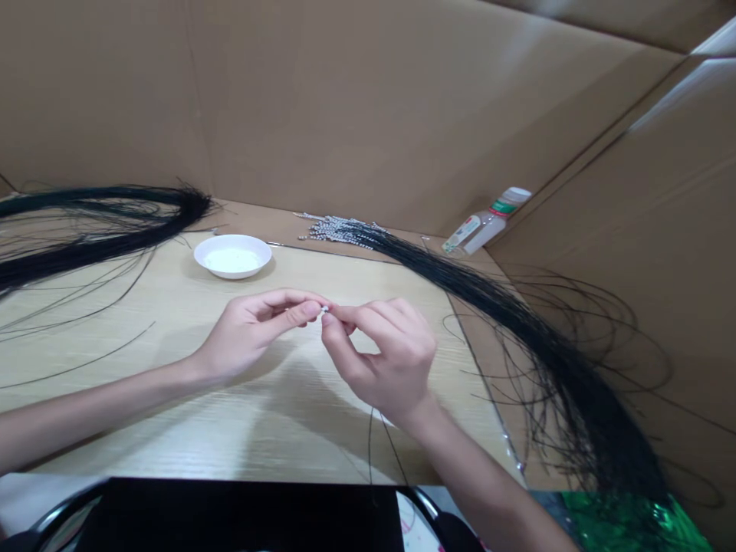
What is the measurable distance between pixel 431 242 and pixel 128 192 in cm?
71.2

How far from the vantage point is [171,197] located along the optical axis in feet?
1.477

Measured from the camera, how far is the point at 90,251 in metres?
0.305

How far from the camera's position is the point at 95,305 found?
258 millimetres

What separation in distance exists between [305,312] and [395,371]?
3.36 inches

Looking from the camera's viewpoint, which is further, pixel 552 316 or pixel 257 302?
pixel 552 316

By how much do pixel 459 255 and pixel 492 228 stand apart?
0.100 meters

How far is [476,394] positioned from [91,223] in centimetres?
71.0

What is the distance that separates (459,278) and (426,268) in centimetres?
7.5

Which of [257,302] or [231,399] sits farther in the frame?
[231,399]

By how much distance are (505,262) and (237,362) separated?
63.5 cm

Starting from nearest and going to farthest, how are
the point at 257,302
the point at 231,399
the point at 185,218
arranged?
the point at 257,302
the point at 231,399
the point at 185,218

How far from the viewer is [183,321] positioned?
11.27 inches

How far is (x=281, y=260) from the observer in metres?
0.439

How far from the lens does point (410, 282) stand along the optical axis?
50.2 centimetres

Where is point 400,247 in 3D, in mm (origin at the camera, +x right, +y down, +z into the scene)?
(69, -86, 574)

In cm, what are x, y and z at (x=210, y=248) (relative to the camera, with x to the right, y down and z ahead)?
(-25.2, -5.9, 34.6)

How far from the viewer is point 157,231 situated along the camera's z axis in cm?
37.6

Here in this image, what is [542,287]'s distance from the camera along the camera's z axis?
54.7 centimetres

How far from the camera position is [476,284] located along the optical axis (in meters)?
0.562

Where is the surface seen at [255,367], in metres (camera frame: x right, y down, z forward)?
(-0.138, 0.151, 0.276)

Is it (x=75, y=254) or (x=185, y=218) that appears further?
(x=185, y=218)

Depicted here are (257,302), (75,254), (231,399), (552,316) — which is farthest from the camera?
(552,316)
